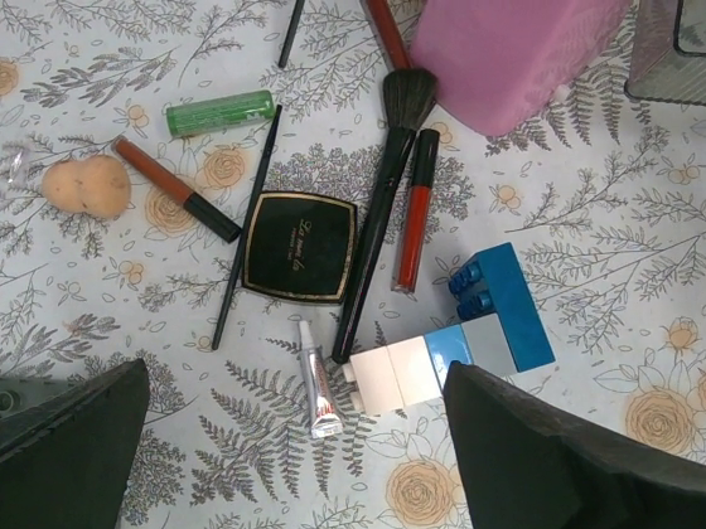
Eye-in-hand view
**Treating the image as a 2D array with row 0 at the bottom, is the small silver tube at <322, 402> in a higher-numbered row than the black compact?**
No

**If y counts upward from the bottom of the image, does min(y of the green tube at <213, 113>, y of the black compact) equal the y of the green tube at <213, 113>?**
No

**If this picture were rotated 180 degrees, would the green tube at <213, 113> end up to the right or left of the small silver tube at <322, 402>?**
Right

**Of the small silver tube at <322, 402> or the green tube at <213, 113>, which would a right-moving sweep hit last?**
The small silver tube

